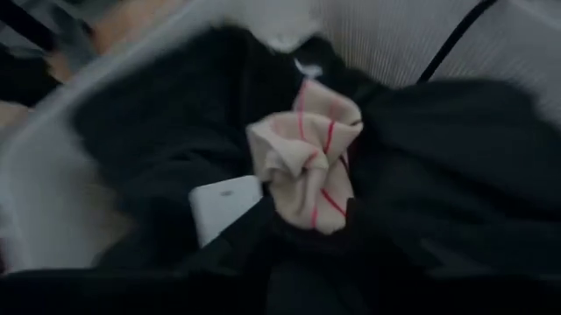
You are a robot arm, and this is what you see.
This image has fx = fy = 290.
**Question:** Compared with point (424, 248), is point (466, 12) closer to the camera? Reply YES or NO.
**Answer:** NO

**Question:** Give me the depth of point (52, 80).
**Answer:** 15.9 inches

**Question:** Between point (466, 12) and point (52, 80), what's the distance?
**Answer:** 19.7 inches

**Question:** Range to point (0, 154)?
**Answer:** 6.1 inches

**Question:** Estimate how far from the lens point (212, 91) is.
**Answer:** 6.8 inches

